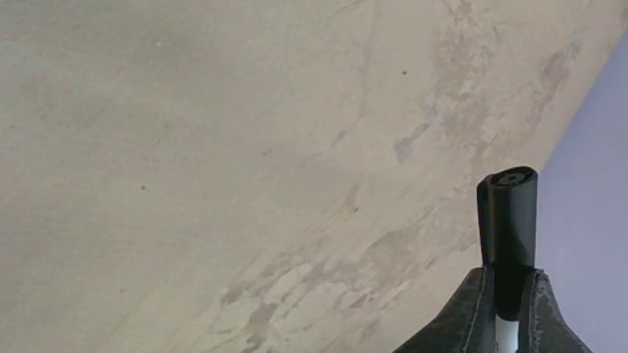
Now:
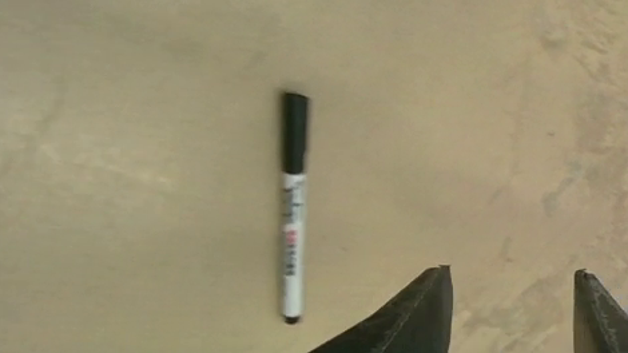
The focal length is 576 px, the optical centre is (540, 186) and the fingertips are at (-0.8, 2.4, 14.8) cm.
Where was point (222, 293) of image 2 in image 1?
out of view
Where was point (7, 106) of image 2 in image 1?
out of view
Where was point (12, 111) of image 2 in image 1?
out of view
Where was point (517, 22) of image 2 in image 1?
out of view
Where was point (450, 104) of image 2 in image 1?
[284, 24]
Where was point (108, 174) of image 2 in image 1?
out of view
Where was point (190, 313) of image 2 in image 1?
out of view
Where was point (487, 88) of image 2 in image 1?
[329, 11]
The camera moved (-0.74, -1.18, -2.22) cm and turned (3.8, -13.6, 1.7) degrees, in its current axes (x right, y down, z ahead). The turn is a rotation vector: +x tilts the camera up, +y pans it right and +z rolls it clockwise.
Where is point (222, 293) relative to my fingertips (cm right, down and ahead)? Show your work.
Same point in image 1: out of view, so can't triangulate
Estimated depth ≈ 29.6 cm
Right of the camera ≈ -16.5 cm
Down from the camera ≈ 5.5 cm
From the fingertips = (right, down, depth) − fingertips = (-16.5, 5.5, 29.6) − (-0.8, 2.4, 14.8) = (-15.7, 3.1, 14.8) cm
Would the fingertips close on that exact spot? no
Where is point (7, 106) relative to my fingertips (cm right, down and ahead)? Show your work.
Same point in image 1: out of view, so can't triangulate
Estimated depth ≈ 19.6 cm
Right of the camera ≈ -18.4 cm
Down from the camera ≈ -2.8 cm
From the fingertips = (right, down, depth) − fingertips = (-18.4, -2.8, 19.6) − (-0.8, 2.4, 14.8) = (-17.6, -5.2, 4.8) cm
Would the fingertips close on that exact spot? no
